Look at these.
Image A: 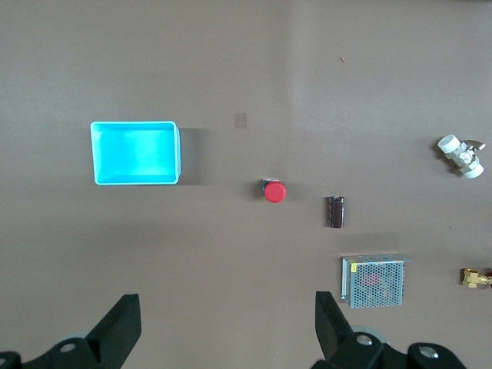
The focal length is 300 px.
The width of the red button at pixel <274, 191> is 0.041 meters.
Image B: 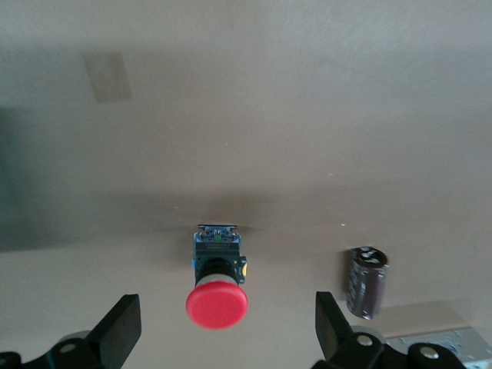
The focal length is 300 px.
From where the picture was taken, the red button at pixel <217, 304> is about 0.187 meters away.
